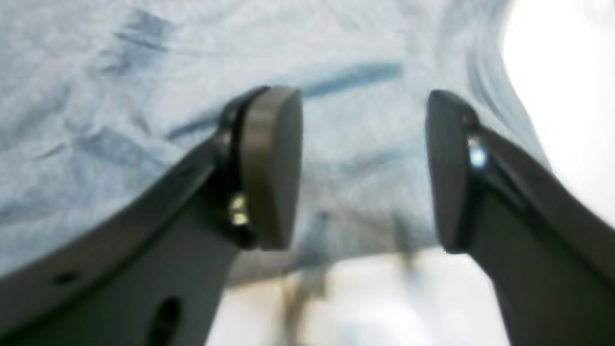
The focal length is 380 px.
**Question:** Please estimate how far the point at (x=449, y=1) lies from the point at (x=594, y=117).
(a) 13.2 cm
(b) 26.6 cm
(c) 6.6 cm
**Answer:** (a) 13.2 cm

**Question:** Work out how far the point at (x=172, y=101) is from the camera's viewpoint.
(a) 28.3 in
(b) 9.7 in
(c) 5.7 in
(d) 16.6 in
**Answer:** (b) 9.7 in

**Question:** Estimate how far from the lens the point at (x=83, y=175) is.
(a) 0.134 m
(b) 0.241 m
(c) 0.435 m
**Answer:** (b) 0.241 m

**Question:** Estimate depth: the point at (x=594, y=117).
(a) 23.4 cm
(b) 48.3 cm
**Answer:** (a) 23.4 cm

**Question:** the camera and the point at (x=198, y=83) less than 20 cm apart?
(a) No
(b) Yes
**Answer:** (a) No

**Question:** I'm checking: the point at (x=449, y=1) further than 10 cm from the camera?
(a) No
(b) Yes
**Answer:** (b) Yes

